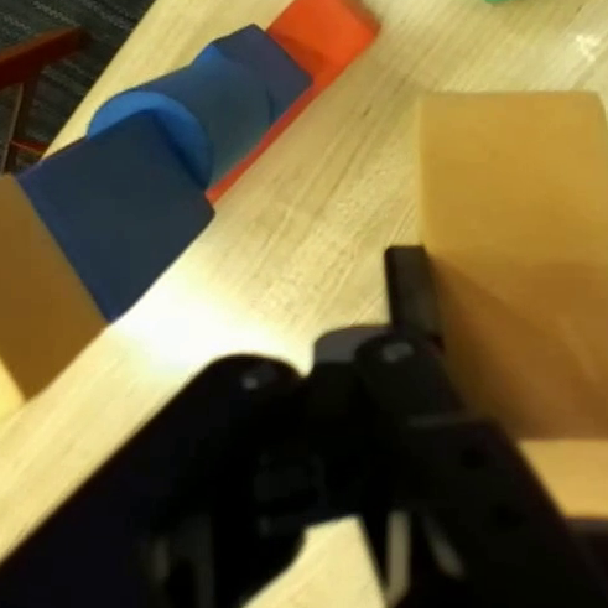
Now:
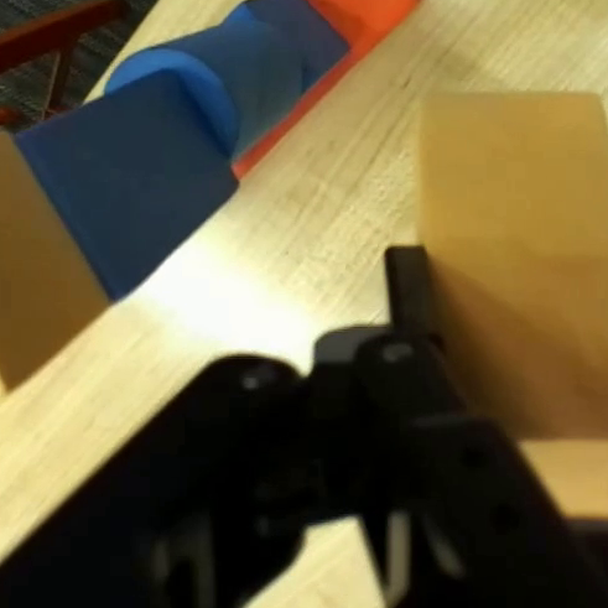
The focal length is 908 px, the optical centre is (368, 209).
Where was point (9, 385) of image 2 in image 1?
[25, 399]
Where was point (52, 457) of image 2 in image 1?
[31, 483]
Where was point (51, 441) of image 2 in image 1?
[30, 468]
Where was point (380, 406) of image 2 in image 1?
on the gripper
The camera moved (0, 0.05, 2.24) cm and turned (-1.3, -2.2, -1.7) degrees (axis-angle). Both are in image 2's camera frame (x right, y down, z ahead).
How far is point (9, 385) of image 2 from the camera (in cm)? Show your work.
Match in image 1: (25, 399)
Lens distortion: small
Without the rotation = (25, 399) rotated by (1.3, 2.2, 1.7) degrees = (61, 366)
Shift in x = 61 − 9 = 52 px
Pixels from centre = 61 − 368 = -307 px
Depth = (focal length × move right − pixels from centre × move ahead) / shift = (908 × 0 − (-307) × 2.24) / 52 = (0 − (-687.68)) / 52 = 687.68 / 52 = 13.2 cm
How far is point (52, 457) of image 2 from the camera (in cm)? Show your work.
Match in image 1: (31, 483)
Lens distortion: small
Without the rotation = (31, 483) rotated by (1.3, 2.2, 1.7) degrees = (65, 448)
Shift in x = 65 − 52 = 13 px
Pixels from centre = 65 − 368 = -303 px
Depth = (focal length × move right − pixels from centre × move ahead) / shift = (908 × 0 − (-303) × 2.24) / 13 = (0 − (-678.72)) / 13 = 678.72 / 13 = 52.2 cm
